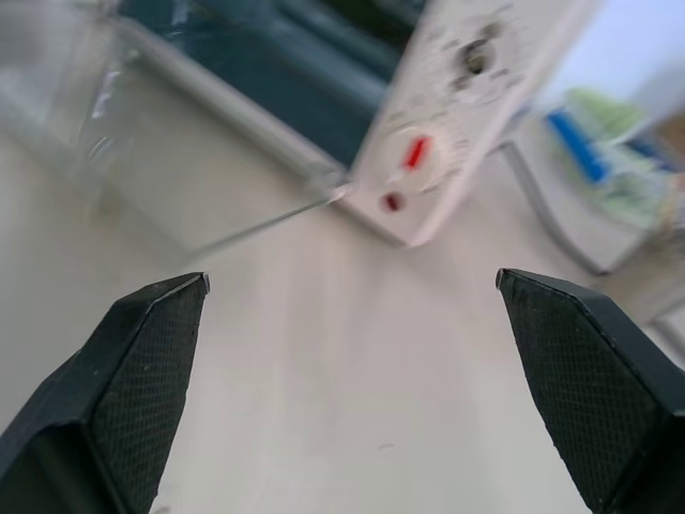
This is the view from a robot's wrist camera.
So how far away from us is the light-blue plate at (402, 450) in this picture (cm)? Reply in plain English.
I can't find the light-blue plate in this picture.
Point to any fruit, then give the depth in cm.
This photo doesn't show any fruit.
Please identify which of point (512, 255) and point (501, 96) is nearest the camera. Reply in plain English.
point (501, 96)
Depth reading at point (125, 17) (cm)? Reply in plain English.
Somewhere near 29.4 cm.
